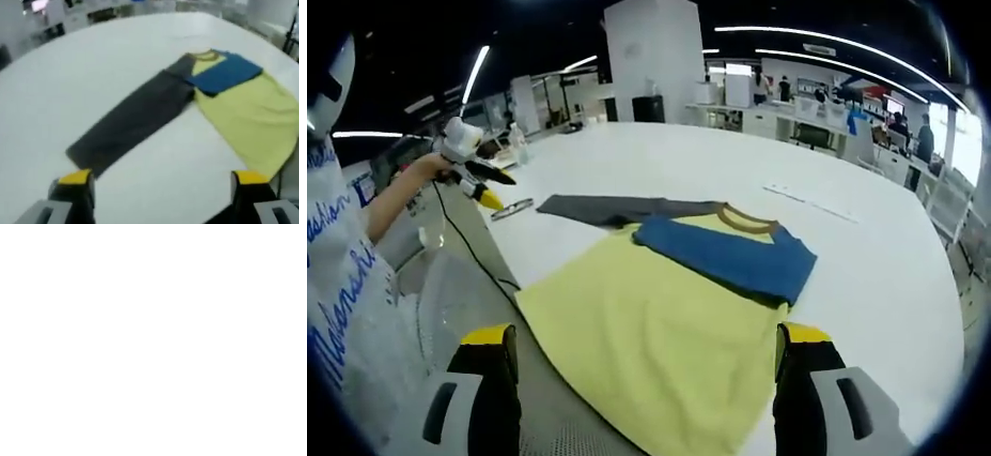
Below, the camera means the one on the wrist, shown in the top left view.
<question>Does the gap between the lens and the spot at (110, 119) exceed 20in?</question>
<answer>No</answer>
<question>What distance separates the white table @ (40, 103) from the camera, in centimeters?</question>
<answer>About 34.7cm.</answer>
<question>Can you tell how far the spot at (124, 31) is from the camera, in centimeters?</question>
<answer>It's about 68.2cm away.</answer>
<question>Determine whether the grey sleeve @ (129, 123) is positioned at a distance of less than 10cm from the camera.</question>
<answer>No</answer>
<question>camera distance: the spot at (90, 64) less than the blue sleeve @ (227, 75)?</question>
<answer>No</answer>
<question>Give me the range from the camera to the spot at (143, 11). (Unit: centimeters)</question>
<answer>190.4cm, roughly.</answer>
